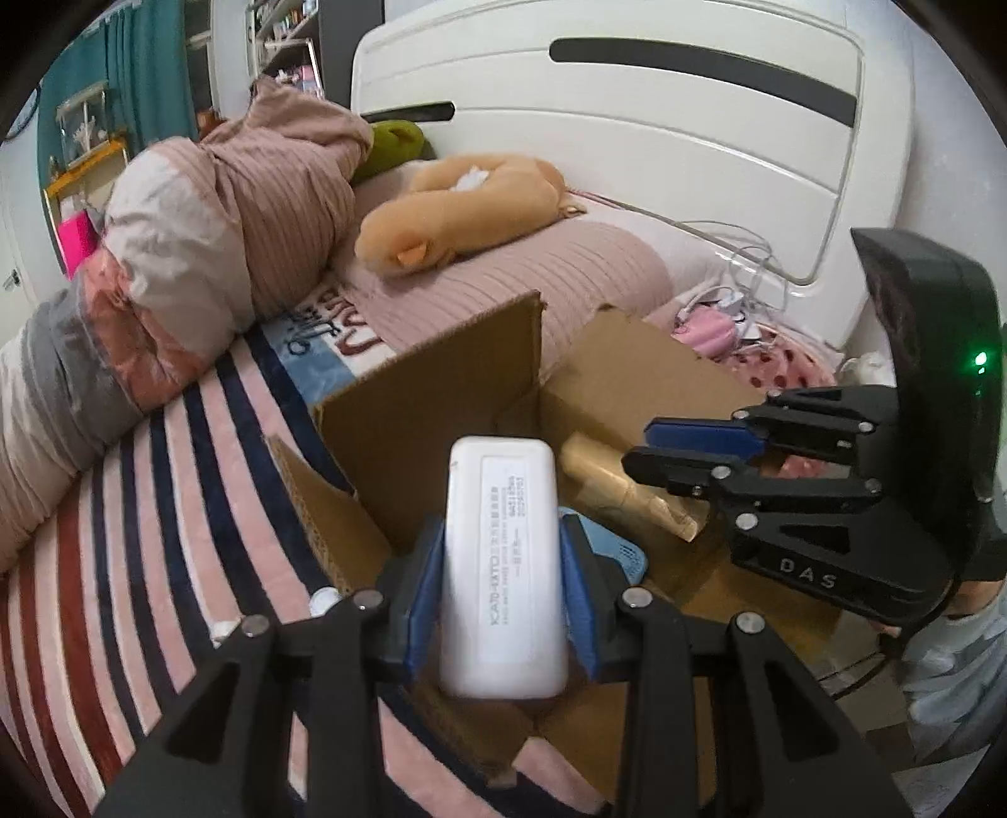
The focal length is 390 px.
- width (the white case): 3.2 centimeters
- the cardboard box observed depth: 18.1 centimeters
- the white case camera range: 9.3 centimeters
